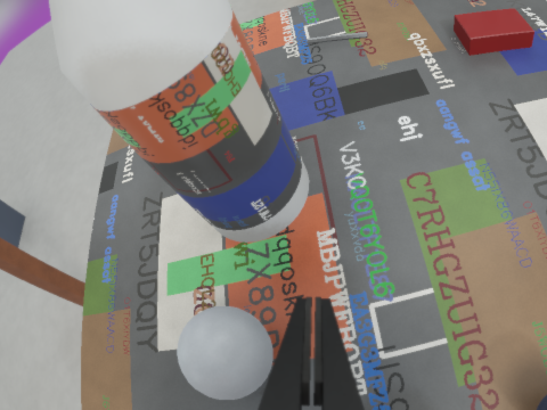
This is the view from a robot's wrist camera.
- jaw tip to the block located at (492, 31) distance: 20.8 centimetres
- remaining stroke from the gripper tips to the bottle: 2.2 centimetres
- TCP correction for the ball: 3.2 centimetres left; 2.8 centimetres down
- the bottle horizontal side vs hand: left
